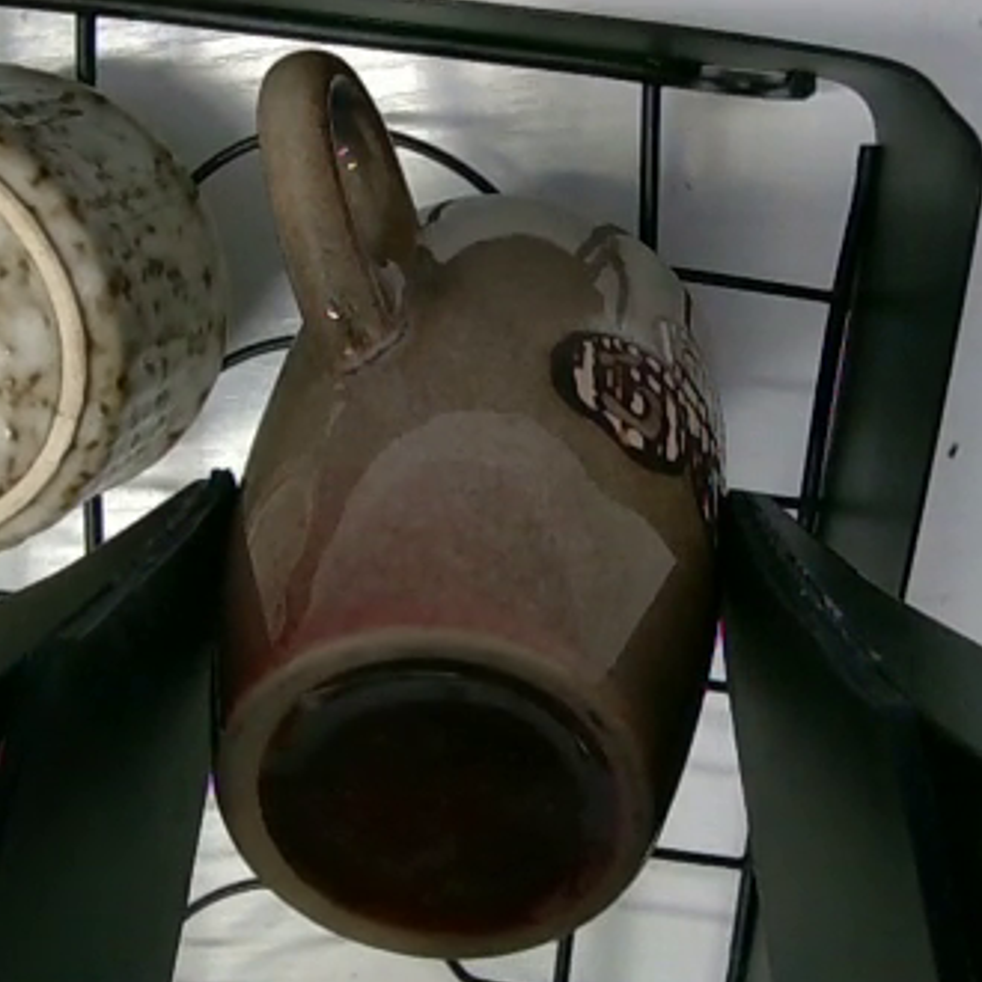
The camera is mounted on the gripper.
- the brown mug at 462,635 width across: 53 millimeters
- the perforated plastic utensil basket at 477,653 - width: Perforated plastic utensil basket not visible
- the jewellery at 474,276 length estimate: Not in view
